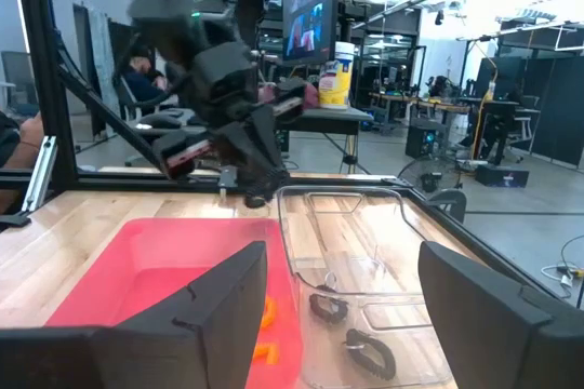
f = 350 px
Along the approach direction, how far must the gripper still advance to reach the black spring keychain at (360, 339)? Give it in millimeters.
189 millimeters along the approach axis.
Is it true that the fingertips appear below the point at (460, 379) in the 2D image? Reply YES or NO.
NO.
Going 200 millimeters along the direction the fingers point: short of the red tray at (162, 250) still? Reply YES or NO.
YES
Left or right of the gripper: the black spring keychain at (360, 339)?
Right, that's it.
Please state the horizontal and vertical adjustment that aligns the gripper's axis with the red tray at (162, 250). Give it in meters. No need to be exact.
It's 0.20 meters to the left and 0.16 meters down.
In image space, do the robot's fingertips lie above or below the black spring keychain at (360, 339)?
The robot's fingertips appear above the black spring keychain at (360, 339) in the picture.
